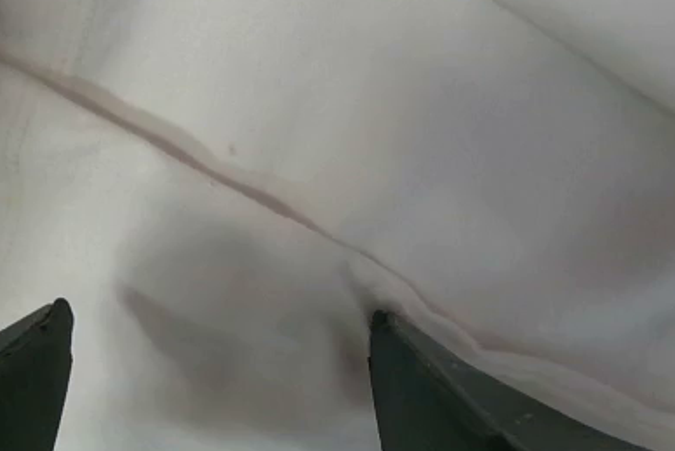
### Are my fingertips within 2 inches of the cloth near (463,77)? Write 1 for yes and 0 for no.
0

